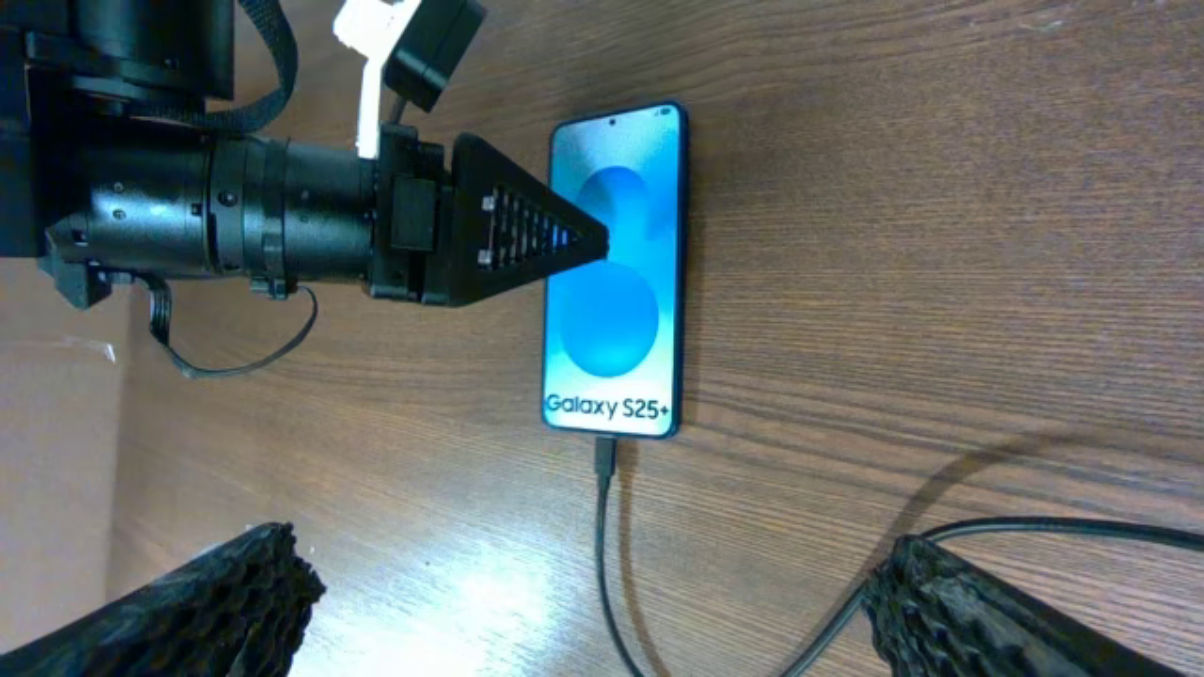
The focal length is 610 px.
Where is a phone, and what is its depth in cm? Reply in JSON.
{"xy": [621, 168], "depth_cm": 30.4}
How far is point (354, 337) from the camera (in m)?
0.453
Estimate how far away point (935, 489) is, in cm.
22.0
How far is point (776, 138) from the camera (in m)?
0.266
